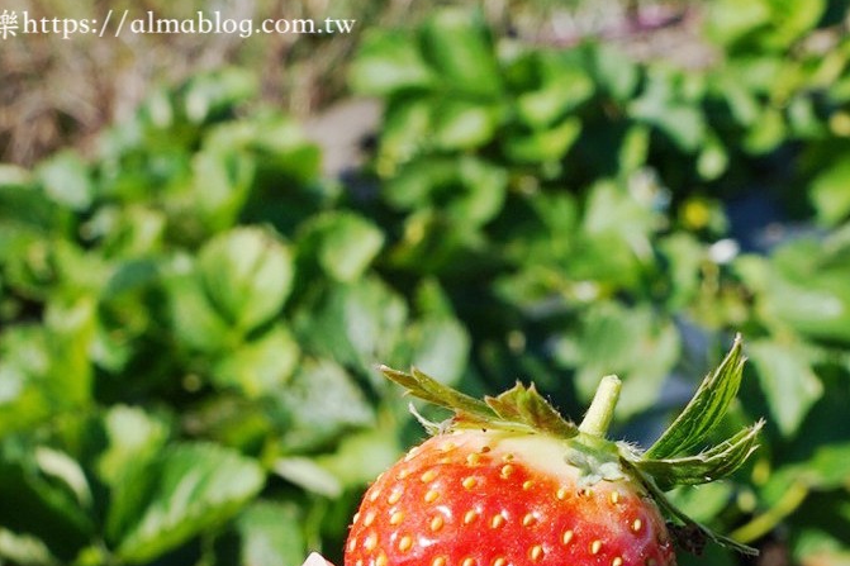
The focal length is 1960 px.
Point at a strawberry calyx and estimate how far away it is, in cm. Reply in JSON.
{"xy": [604, 453], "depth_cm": 20.6}
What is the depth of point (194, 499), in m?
0.302
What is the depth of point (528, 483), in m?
0.202
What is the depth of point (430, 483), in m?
0.203
